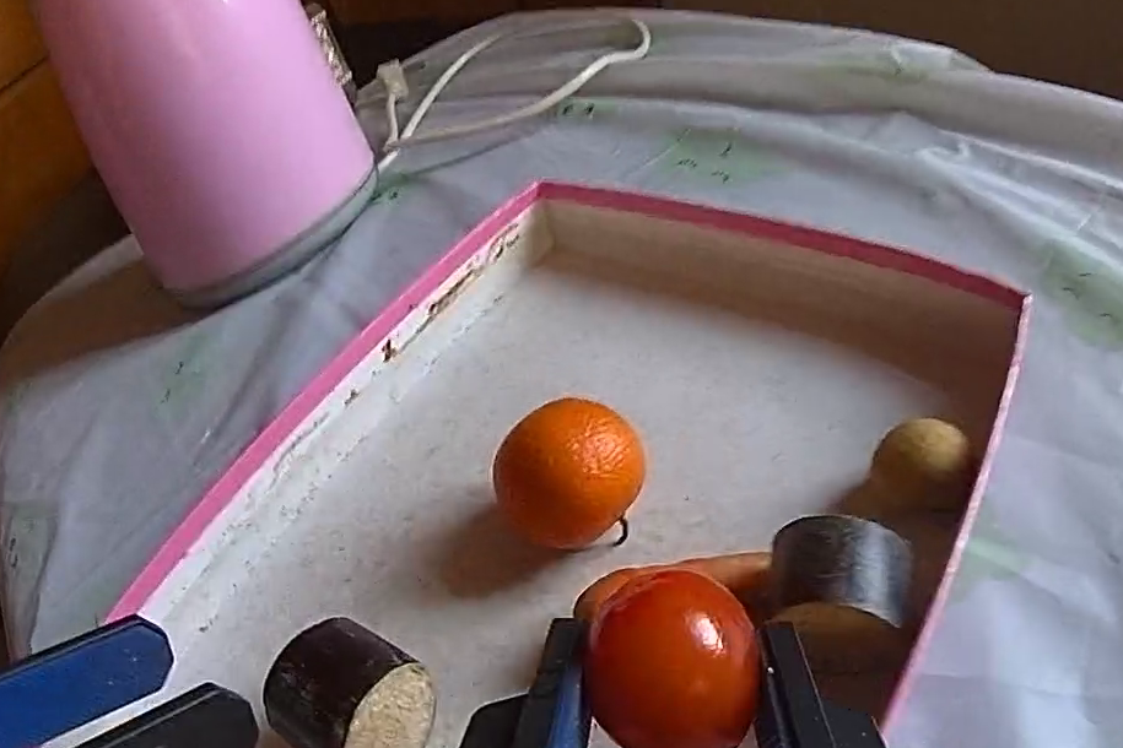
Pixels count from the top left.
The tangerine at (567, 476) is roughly 3.9 centimetres across.
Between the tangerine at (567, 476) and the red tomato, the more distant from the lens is the tangerine.
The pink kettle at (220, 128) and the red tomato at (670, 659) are 33.5 centimetres apart.
